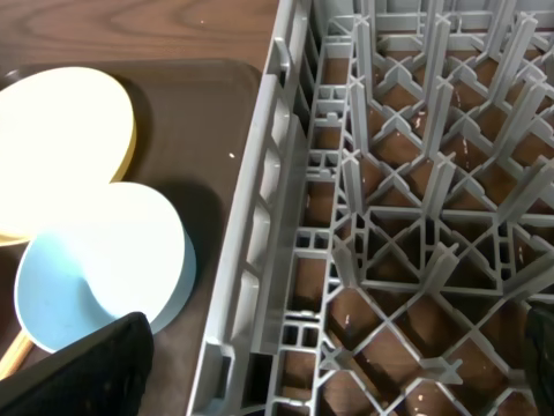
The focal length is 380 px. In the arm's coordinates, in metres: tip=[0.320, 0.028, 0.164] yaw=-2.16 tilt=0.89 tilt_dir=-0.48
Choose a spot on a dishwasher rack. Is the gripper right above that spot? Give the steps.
Dishwasher rack: pixel (425, 231)
Spot straight below the gripper: (363, 370)
Offset right in the image: about 0.048 m
Offset up in the image: about 0.092 m
Image right, in the arm's axes = (cos(yaw), sin(yaw)) = (cos(-2.16), sin(-2.16)) = (-0.556, -0.831)
Image up, in the arm's axes = (-sin(yaw), cos(yaw)) = (0.831, -0.556)
Move = offset right * image right + offset up * image up = 0.048 * (-0.556, -0.831) + 0.092 * (0.831, -0.556) = (0.050, -0.091) m
Goal = tip + move = (0.320, 0.028) + (0.050, -0.091) = (0.370, -0.063) m
Length of the move = sqrt(0.050^2 + (-0.091)^2) = 0.104 m
Lined up (within 0.02 m)? 0.104 >= 0.02, so no
